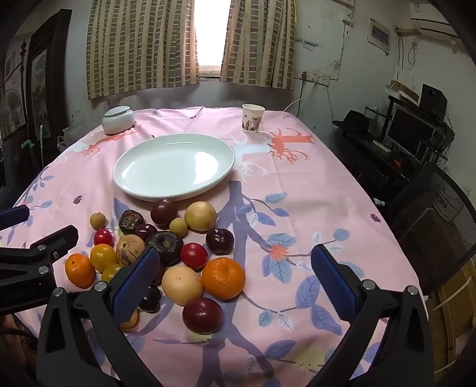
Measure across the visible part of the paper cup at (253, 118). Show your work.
True span ≈ 5.9 cm
Edge pixels: (242, 118), (262, 118)
Span in the image = 262 − 242 = 20 px
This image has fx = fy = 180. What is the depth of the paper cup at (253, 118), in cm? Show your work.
Depth = focal length × true span / span in the image = 180 × 5.9 / 20 = 53.1 cm
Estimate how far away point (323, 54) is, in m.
0.898
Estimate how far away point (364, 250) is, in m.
0.218
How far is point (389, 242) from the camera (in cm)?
22.5
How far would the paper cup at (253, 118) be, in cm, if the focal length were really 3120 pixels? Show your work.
Depth = focal length × true span / span in the image = 3120 × 5.9 / 20 = 920.4 cm
